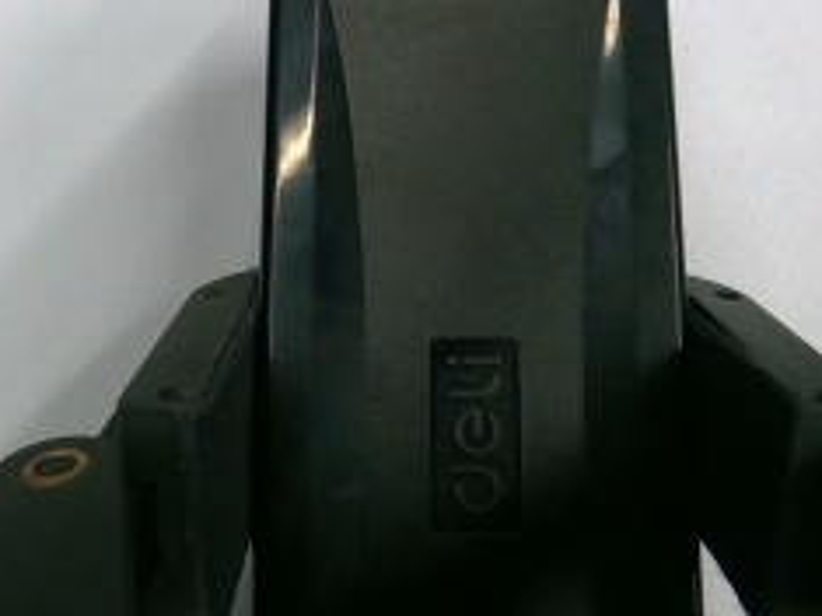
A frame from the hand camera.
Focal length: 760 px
What is the length of the small embossed label at 473,362 at its widest or tallest, whichever is longer?
0.019 meters
the depth at the small embossed label at 473,362?
[a] 0.347 meters
[b] 0.037 meters
[c] 0.165 meters
[d] 0.078 meters
d
